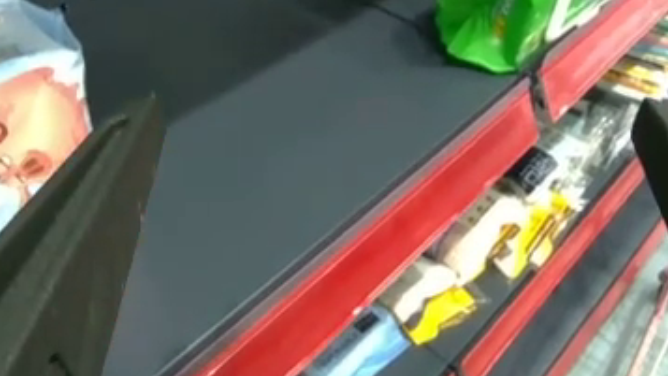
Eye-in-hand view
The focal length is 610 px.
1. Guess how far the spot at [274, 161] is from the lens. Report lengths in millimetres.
368 millimetres, roughly.
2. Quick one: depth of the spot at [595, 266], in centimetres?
122.2 centimetres or so.
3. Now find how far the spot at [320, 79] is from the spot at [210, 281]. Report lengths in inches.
About 6.8 inches.
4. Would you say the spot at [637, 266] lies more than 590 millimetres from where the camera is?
Yes.
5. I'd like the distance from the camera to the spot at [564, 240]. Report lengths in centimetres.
82.2 centimetres or so.
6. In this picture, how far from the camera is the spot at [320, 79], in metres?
Looks like 0.423 metres.
